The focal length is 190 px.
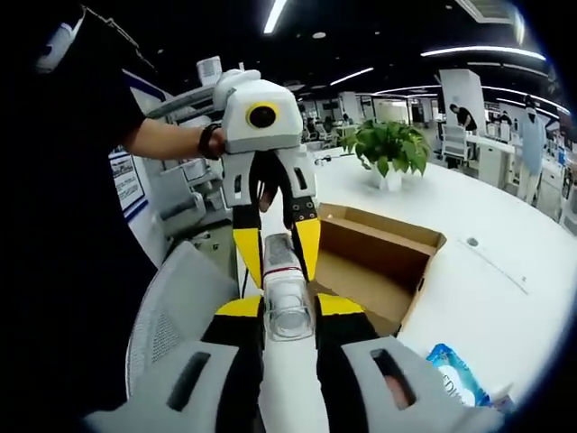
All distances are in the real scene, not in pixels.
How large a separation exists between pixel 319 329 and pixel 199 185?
8.890ft

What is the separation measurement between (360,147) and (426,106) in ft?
19.533

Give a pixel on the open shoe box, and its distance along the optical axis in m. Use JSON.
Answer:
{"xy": [379, 257], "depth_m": 0.356}

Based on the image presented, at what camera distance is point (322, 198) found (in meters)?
0.776

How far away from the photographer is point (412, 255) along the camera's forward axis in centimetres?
28.8

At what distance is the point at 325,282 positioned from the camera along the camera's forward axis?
1.246 feet

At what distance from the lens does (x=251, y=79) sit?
151 mm

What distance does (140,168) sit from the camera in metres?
1.722

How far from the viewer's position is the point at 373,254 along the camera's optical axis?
364mm

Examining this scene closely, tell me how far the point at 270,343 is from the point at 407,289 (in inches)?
10.93

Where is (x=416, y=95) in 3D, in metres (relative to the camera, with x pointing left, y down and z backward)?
(-4.087, -3.815, -4.216)

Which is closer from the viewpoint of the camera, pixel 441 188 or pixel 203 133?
pixel 203 133

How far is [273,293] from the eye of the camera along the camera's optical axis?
104 mm

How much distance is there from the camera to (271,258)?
13.8cm

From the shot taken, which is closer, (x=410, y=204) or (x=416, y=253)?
(x=416, y=253)

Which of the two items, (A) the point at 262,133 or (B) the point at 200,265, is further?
(B) the point at 200,265

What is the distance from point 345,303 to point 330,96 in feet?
22.574

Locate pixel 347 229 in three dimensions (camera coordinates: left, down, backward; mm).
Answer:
(-126, 35, -396)

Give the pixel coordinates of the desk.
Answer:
(505,271)
